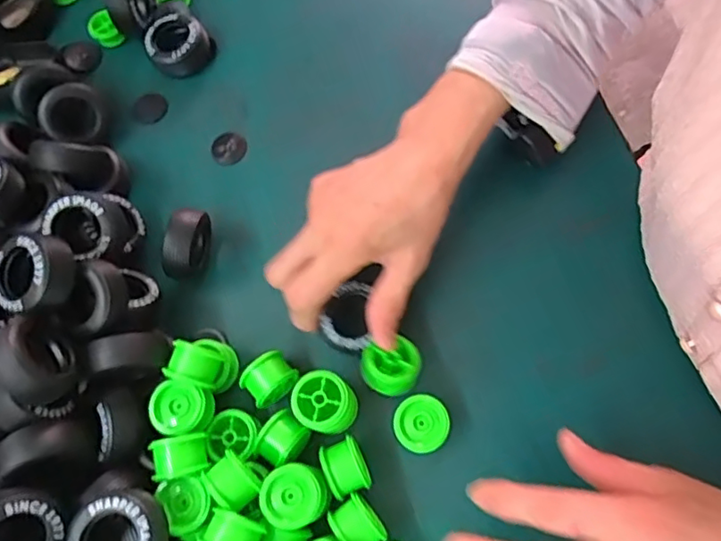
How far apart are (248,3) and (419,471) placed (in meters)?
0.416

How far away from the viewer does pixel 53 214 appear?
0.388 metres

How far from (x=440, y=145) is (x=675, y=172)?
0.456 ft

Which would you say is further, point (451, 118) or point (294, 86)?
point (294, 86)

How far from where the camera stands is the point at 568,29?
1.198 ft

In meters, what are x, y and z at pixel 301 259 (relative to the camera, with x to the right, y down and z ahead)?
(-0.037, -0.007, 0.368)

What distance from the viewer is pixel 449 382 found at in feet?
1.307

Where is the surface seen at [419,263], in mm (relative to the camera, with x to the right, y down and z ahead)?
(38, -4, 367)

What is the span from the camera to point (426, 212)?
35.4 cm

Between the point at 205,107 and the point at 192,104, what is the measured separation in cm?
1.2

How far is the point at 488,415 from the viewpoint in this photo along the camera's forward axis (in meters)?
0.388

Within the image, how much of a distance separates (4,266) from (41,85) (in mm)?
175

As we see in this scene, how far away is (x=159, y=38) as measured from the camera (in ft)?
1.614

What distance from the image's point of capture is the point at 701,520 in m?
0.273

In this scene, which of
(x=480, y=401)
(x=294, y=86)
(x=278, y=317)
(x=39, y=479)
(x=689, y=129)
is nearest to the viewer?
(x=689, y=129)

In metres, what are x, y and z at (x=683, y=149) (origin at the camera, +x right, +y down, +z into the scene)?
(0.146, -0.055, 0.255)

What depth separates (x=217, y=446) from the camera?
37.6 centimetres

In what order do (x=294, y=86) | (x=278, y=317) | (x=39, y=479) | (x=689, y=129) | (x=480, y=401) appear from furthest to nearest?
(x=294, y=86) > (x=278, y=317) > (x=480, y=401) > (x=39, y=479) > (x=689, y=129)

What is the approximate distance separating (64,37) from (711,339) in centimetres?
54.1

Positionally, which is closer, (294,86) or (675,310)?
(675,310)

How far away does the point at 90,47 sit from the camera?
0.512 meters

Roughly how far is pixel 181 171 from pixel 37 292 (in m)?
0.156
